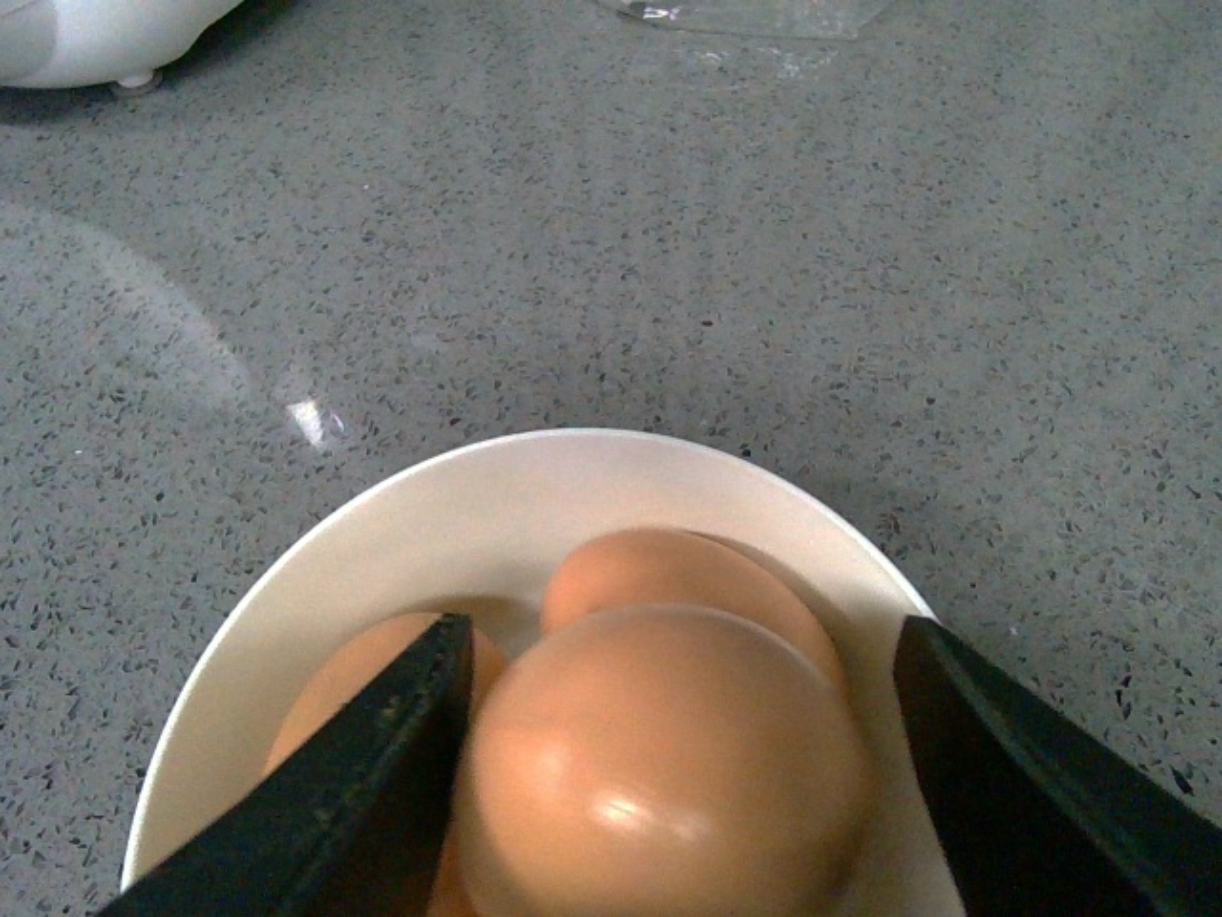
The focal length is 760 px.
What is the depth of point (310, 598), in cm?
12.1
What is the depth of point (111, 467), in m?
0.190
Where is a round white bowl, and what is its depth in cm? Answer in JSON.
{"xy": [468, 530], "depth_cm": 13.4}
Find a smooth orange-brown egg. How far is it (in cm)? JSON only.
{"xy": [634, 564], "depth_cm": 12.3}
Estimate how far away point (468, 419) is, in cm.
19.3
